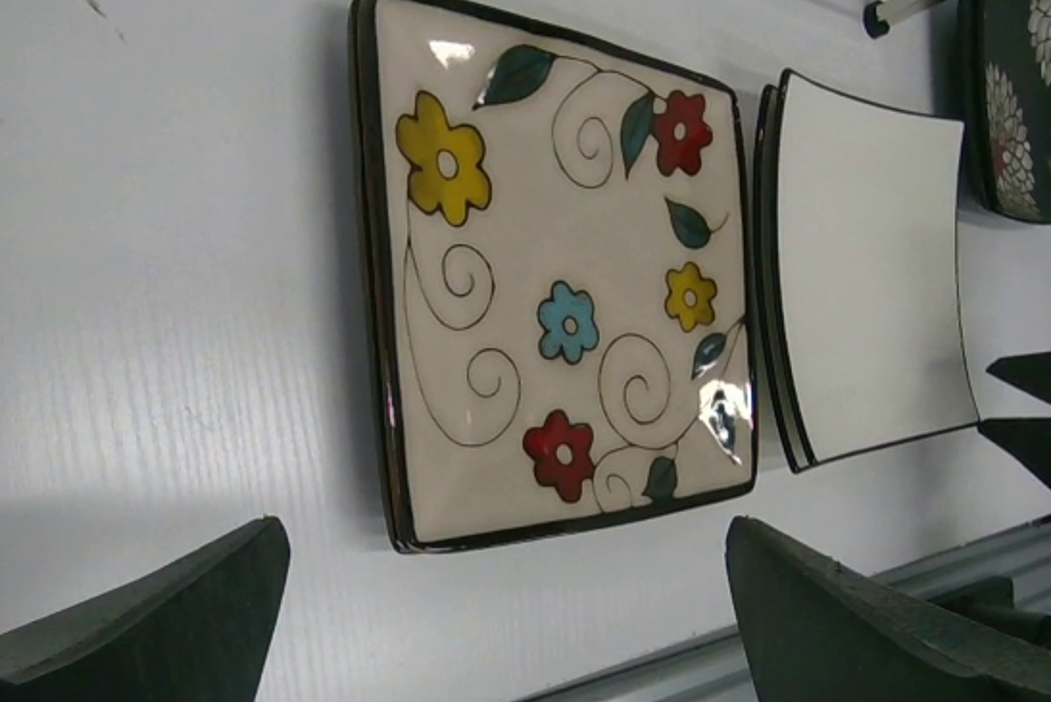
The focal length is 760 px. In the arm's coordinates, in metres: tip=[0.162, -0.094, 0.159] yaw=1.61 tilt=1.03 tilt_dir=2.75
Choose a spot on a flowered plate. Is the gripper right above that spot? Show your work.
Flowered plate: pixel (556, 183)
Going straight down, the gripper lands at: (267, 497)
Offset right in the image ~ 0.116 m
Offset up in the image ~ 0.132 m
Image right, in the arm's axes = (cos(yaw), sin(yaw)) = (cos(1.61), sin(1.61)) = (-0.039, 0.999)
Image up, in the arm's axes = (-sin(yaw), cos(yaw)) = (-0.999, -0.039)
Move = offset right * image right + offset up * image up = 0.116 * (-0.039, 0.999) + 0.132 * (-0.999, -0.039) = (-0.136, 0.111) m
Goal = tip + move = (0.162, -0.094) + (-0.136, 0.111) = (0.026, 0.017) m
Distance to move = sqrt((-0.136)**2 + 0.111**2) = 0.176 m
Lined up (within 0.02 m)? 0.176 >= 0.02, so no
